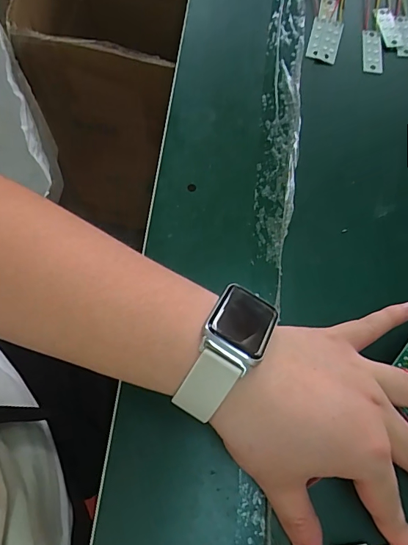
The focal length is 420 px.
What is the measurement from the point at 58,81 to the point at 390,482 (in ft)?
2.206

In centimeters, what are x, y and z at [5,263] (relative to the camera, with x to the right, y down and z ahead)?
(-10.4, -0.5, 22.1)

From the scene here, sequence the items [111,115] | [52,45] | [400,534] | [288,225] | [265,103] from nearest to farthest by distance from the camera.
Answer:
1. [400,534]
2. [288,225]
3. [265,103]
4. [52,45]
5. [111,115]

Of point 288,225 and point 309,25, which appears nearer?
point 288,225

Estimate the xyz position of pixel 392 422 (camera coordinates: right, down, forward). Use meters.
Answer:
(0.102, 0.081, 0.228)

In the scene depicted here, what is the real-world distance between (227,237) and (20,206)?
0.138m

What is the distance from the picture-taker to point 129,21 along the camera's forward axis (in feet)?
2.891

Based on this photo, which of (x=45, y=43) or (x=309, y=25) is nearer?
(x=309, y=25)

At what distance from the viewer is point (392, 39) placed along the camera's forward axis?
371 mm

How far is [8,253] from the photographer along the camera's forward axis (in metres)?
0.221

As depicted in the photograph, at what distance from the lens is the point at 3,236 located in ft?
0.730

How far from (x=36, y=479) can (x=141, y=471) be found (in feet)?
0.355

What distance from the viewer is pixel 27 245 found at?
0.220 metres

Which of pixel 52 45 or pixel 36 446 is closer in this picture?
pixel 36 446

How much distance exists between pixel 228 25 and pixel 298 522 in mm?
382

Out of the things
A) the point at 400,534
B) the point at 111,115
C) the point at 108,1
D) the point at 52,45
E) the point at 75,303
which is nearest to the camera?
the point at 75,303

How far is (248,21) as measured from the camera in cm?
36.8

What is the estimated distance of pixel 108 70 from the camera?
0.605 metres

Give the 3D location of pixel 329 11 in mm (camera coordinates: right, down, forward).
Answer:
(112, -233, 377)

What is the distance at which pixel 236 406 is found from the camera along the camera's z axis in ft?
0.646

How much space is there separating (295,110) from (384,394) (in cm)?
22.6

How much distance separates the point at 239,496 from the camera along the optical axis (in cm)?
24.8

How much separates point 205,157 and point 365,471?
0.232 meters
